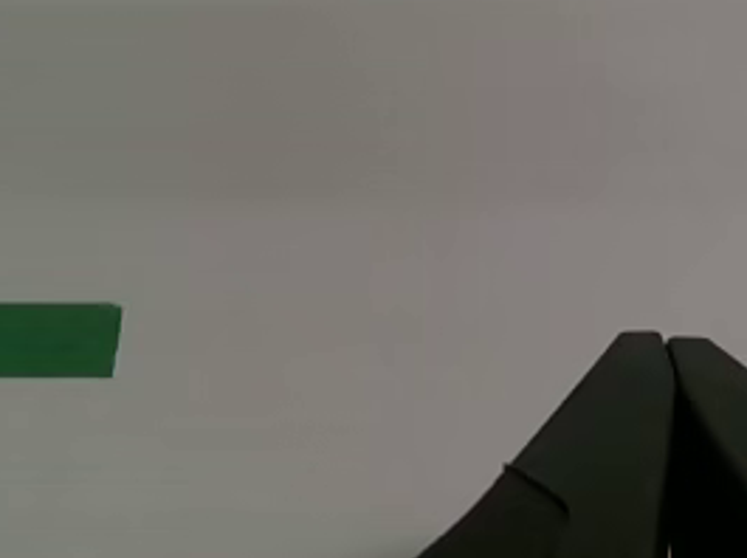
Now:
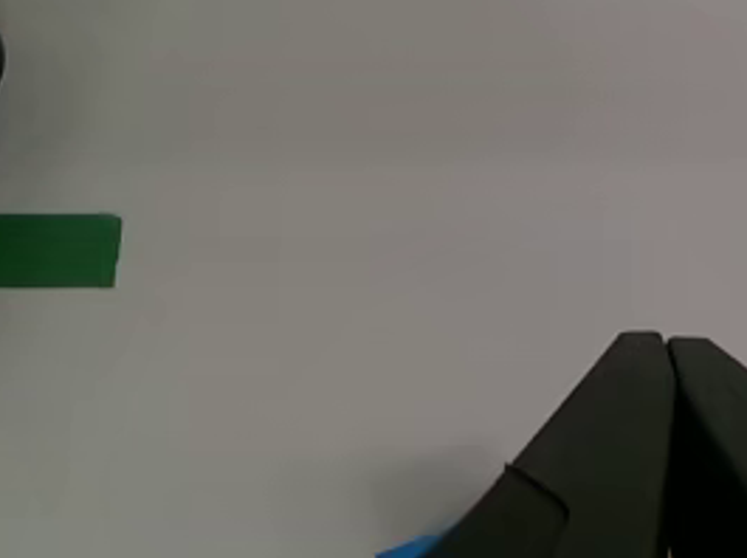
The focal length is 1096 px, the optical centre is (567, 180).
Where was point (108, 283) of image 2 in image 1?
[107, 372]
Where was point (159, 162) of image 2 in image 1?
[159, 249]
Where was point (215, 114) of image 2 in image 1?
[216, 202]
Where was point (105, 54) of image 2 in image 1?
[108, 142]
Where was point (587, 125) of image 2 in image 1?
[586, 215]
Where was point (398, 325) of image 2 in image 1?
[396, 416]
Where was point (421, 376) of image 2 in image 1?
[418, 468]
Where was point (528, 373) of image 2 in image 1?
hidden
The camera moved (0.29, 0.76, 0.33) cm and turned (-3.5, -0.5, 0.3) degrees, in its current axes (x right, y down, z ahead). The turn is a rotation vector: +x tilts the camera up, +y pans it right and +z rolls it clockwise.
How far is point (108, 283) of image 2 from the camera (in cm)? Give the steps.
Match in image 1: (107, 372)
Lens distortion: small
Corrected for the turn = (107, 372) rotated by (3.5, 0.5, -0.3) degrees = (123, 305)
Shift in y = 305 - 283 = 22 px
Pixels from centre = 305 - 180 = 125 px
Depth = (focal length * move down - pixels from centre * move ahead) / shift = (1096 * 0.76 - 125 * 0.33) / 22 = (832.96 - 41.25) / 22 = 791.71 / 22 = 36.0 cm
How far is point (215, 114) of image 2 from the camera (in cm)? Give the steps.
Match in image 1: (216, 202)
Lens distortion: small
Corrected for the turn = (216, 202) rotated by (3.5, 0.5, -0.3) degrees = (226, 137)
Shift in y = 137 - 114 = 23 px
Pixels from centre = 137 - 180 = -43 px
Depth = (focal length * move down - pixels from centre * move ahead) / shift = (1096 * 0.76 - (-43) * 0.33) / 23 = (832.96 - (-14.19)) / 23 = 847.15 / 23 = 36.8 cm
